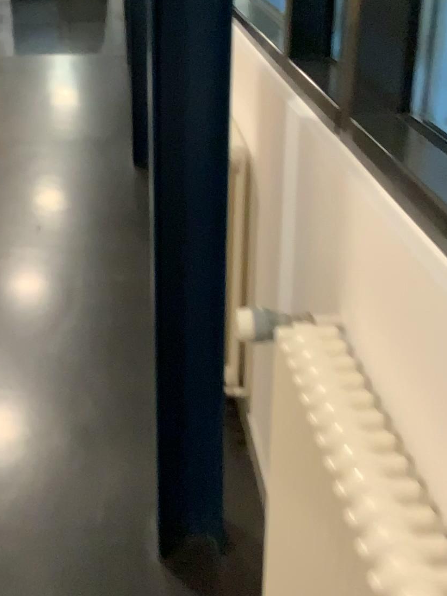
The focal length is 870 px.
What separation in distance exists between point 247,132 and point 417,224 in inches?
31.3

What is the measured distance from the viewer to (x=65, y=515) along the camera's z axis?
221 cm

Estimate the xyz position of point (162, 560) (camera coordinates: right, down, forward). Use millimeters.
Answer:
(-146, 623, 2089)

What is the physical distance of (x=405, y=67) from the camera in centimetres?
135

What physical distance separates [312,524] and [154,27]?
99 cm

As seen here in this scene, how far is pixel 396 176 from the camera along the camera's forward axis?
117cm

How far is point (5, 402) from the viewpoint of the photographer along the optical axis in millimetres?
2687

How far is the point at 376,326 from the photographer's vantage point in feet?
3.95

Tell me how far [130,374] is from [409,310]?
6.16 feet

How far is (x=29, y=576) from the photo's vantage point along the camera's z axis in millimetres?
2022

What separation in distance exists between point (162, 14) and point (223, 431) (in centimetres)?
129

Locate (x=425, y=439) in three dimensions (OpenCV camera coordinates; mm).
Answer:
(231, 162, 1027)

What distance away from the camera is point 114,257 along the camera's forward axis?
12.3 ft

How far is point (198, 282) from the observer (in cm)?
181

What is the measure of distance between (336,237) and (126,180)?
3.26m

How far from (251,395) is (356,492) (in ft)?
4.04

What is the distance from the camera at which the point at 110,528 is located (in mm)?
2180

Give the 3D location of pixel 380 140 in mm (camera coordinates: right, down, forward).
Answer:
(238, -239, 1322)
